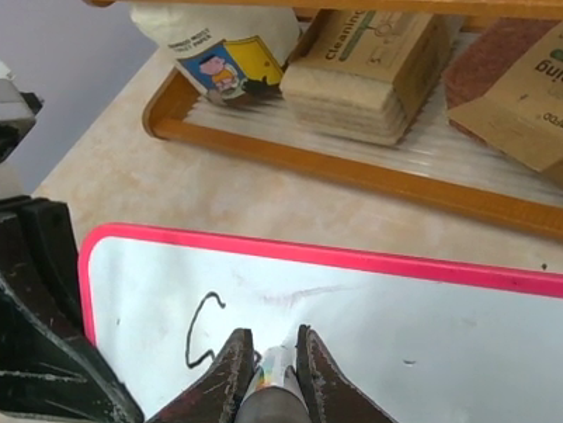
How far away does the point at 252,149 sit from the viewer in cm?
50.5

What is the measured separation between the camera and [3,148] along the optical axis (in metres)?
0.27

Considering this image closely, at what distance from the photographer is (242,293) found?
8.39 inches

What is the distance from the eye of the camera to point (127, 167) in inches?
23.77

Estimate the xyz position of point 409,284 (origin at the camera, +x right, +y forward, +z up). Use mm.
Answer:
(41, 174, -24)

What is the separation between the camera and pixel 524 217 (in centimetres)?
35.4

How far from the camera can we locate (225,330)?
22.0cm

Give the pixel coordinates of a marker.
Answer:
(273, 409)

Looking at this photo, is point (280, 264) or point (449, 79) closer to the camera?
point (280, 264)

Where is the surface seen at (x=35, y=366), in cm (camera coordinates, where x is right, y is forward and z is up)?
(-12.2, 26.7, -7.7)

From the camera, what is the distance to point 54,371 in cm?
26.4

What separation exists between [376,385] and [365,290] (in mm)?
34

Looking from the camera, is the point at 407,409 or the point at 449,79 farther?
the point at 449,79

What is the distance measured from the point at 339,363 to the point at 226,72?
37.0cm

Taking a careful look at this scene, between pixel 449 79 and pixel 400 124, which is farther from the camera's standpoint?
pixel 400 124

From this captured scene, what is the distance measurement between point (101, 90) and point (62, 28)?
0.286ft

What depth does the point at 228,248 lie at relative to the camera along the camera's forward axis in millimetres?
214

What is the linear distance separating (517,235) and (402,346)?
22.7 centimetres
